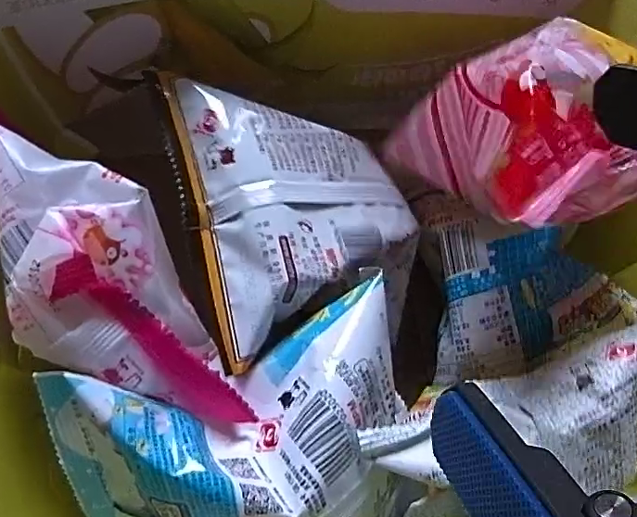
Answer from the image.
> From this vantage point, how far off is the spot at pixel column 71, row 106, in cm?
About 24.5 cm
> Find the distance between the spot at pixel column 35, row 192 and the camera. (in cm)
About 16.5 cm
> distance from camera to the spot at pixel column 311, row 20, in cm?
About 23.7 cm
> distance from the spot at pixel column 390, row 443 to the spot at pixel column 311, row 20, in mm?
About 175 mm
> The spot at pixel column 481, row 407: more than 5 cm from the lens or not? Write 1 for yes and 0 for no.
1
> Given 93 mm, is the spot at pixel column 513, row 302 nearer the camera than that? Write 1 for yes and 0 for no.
0
